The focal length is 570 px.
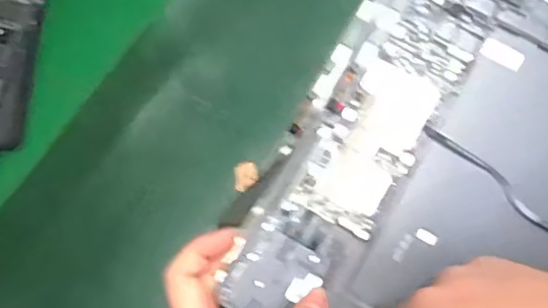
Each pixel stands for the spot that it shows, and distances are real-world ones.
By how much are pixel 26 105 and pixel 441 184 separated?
0.293 meters

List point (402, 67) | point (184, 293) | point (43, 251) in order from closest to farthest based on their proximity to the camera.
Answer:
point (184, 293) < point (402, 67) < point (43, 251)

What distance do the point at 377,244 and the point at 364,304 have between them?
34mm

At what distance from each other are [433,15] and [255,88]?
13.9 cm

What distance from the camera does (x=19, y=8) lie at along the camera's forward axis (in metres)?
0.411

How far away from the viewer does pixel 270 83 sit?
420mm

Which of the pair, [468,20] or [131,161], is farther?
[131,161]

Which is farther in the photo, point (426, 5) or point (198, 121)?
point (198, 121)

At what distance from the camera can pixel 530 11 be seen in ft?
1.089

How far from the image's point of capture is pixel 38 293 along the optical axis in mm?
389

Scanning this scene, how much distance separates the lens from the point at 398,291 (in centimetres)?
31.5

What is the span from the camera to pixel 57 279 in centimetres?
38.9

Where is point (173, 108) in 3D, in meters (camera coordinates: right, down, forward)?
(-0.071, -0.033, 0.410)

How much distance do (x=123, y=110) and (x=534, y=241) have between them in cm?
27.9

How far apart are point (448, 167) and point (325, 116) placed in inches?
2.97

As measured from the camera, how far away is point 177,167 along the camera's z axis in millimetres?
404

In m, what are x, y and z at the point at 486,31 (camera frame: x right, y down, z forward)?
(0.125, -0.072, 0.334)

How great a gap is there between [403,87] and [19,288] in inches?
11.26

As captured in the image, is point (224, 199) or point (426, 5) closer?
point (426, 5)

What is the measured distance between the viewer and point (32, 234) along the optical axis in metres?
0.395

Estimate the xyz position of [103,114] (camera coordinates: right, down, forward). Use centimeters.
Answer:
(-12.1, -2.8, 40.8)

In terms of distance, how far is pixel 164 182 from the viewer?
1.323ft

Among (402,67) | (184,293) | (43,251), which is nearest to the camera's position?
(184,293)
